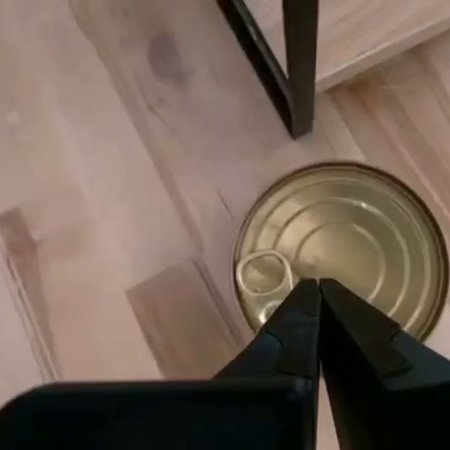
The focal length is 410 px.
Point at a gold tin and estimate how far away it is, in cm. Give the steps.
Location: (339, 216)
Edge pixels: (235, 242), (446, 253)
Apparent size = √((446 - 235)² + (253 - 242)²) = 211 px
Physical size ≈ 8.4 cm
Depth = focal length × physical size / apparent size = 410 × 8.4 / 211 = 16.3 cm
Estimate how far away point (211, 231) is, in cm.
19.7
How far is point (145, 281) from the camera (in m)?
0.194
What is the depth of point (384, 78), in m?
0.208
